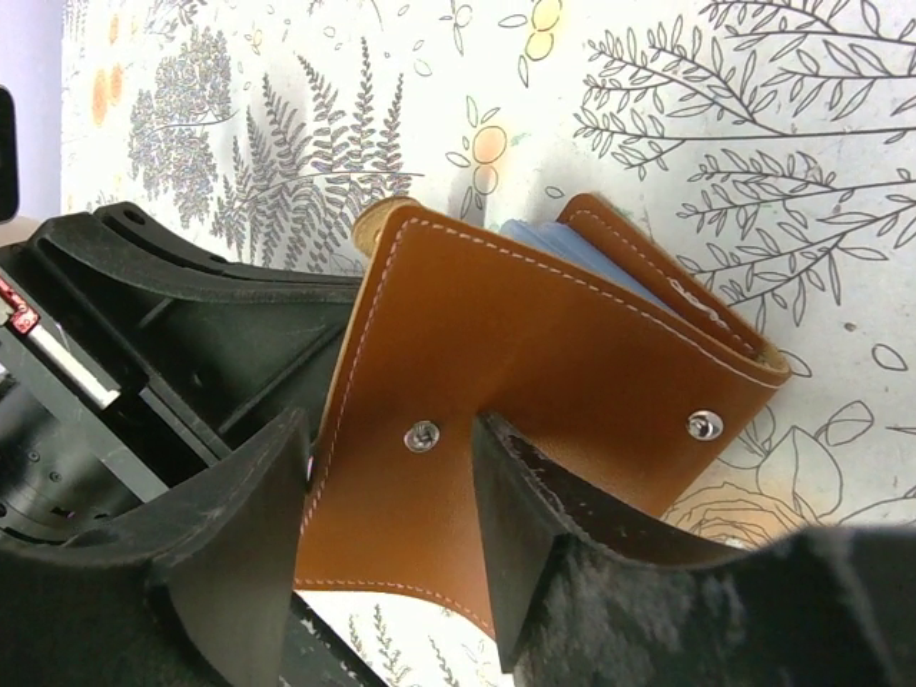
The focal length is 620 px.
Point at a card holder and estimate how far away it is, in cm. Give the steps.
Pixel: (630, 378)
Opposite edges: (334, 377), (721, 448)
Span in pixels = sqrt((721 - 334)**2 + (448 - 377)**2) = 393 px
True span ~ 8.4 cm
Distance = focal length * true span / span in pixels = 620 * 8.4 / 393 = 13.3 cm
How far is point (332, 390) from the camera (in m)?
0.142
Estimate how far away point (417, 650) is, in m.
0.218
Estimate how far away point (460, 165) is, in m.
0.190
